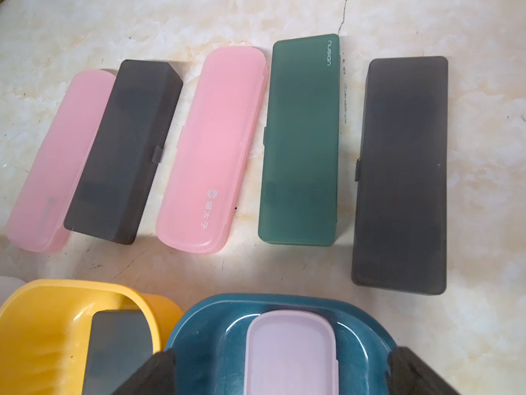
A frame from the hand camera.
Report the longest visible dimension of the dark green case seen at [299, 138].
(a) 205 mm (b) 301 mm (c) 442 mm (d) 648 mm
a
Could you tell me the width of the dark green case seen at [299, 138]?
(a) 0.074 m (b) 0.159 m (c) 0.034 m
a
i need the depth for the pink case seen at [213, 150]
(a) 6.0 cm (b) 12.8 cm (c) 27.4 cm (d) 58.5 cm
c
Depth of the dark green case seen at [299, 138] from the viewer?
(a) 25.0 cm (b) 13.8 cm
a
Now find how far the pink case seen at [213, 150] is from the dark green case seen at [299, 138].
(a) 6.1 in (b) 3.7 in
b
